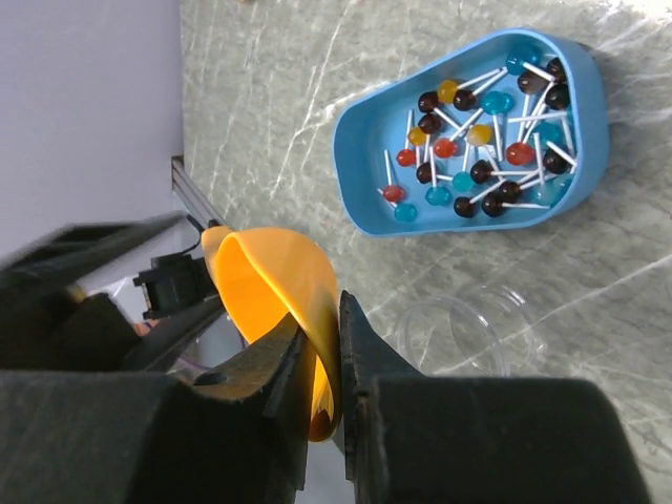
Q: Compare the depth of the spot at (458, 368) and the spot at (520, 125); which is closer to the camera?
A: the spot at (520, 125)
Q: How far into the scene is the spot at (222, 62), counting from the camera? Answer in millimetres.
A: approximately 547 millimeters
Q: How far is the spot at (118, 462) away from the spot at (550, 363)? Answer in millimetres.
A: approximately 296 millimeters
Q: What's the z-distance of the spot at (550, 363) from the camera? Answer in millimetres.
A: approximately 275 millimeters
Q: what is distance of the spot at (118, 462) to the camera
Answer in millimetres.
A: approximately 30 millimeters
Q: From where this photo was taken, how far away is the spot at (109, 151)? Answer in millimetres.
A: approximately 724 millimeters
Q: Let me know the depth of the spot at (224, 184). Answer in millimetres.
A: approximately 637 millimeters
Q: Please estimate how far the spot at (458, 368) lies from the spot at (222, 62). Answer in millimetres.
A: approximately 478 millimeters
